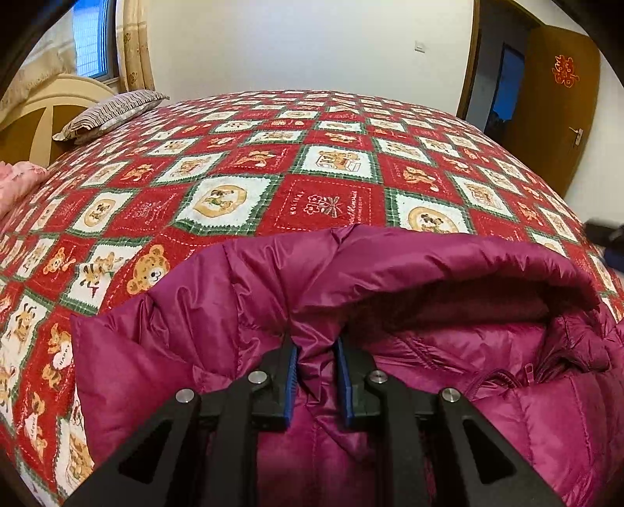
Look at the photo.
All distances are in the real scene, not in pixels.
Calculate the distance from the spot at pixel (x=270, y=243) to the spot at pixel (x=328, y=76). Answer in a sentence.

That's roughly 187.5 centimetres.

The spot at pixel (x=328, y=76) nearer to the lens than the spot at pixel (x=245, y=107)? Answer yes or no.

No

i need the depth for the spot at pixel (x=265, y=223)
Tell me briefly.

17.2 centimetres or so.

Find how much deeper the spot at pixel (x=270, y=243) is than the spot at pixel (x=413, y=280) in this image. Answer in a sentence.

My estimate is 2.5 centimetres.

I need to know if the spot at pixel (x=249, y=73) is closer than 270 centimetres to the camera. Answer yes or no.

Yes

I need the actual distance from the spot at pixel (x=413, y=280) to the spot at pixel (x=318, y=232), not the on-screen one. Tell me briefly.

About 5.4 centimetres apart.

